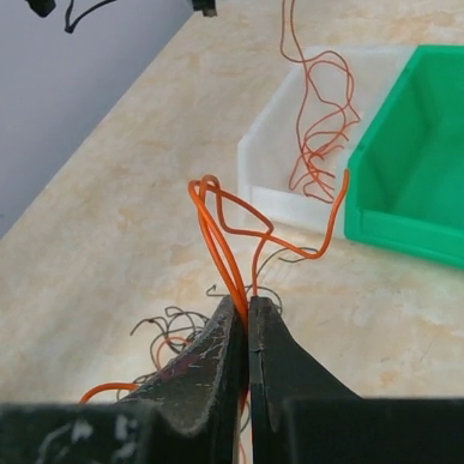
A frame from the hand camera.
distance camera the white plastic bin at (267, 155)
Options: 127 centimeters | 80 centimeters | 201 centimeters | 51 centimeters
51 centimeters
